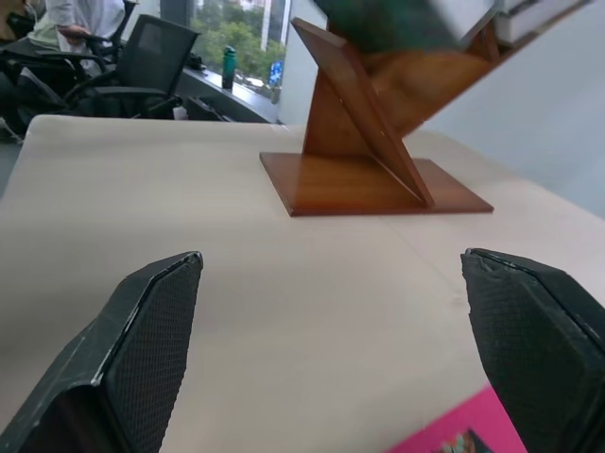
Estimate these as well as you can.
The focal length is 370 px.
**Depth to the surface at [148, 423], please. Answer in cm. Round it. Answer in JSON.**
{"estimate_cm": 7}

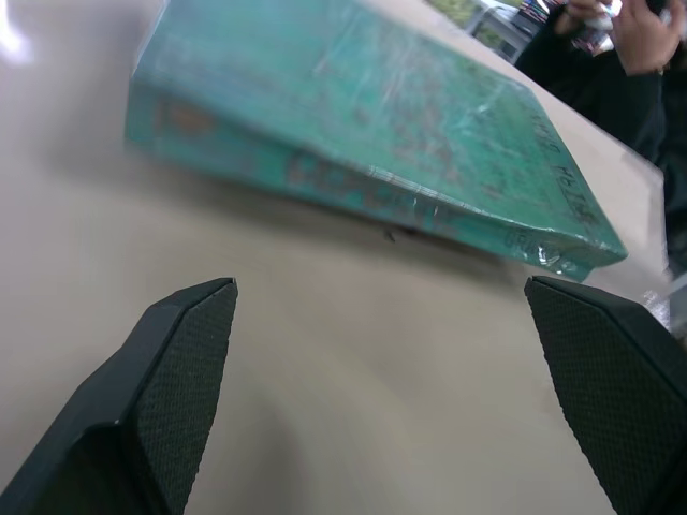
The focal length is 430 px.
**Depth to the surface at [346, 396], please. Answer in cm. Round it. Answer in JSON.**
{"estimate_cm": 13}

